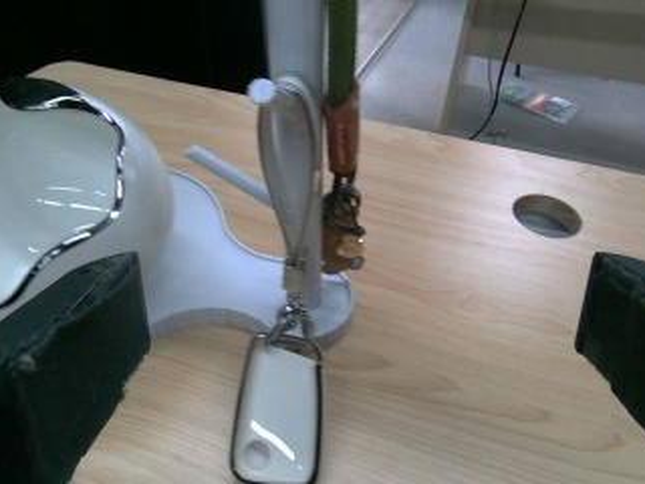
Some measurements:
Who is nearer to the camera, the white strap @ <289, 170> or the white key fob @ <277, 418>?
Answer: The white strap
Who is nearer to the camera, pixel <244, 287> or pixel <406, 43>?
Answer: Pixel <244, 287>
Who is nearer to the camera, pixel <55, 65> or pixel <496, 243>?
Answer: Pixel <496, 243>
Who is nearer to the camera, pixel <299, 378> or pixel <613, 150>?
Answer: Pixel <299, 378>
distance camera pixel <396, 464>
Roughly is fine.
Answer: 8 in
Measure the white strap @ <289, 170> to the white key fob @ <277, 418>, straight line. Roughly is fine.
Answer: 4 in
